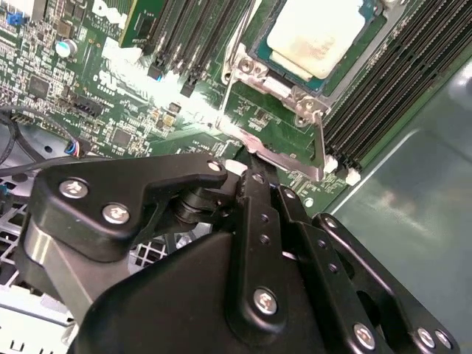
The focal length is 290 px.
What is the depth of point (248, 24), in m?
0.163
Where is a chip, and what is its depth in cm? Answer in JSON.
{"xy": [38, 88], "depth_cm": 18.5}
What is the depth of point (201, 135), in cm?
20.3
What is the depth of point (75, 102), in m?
0.181
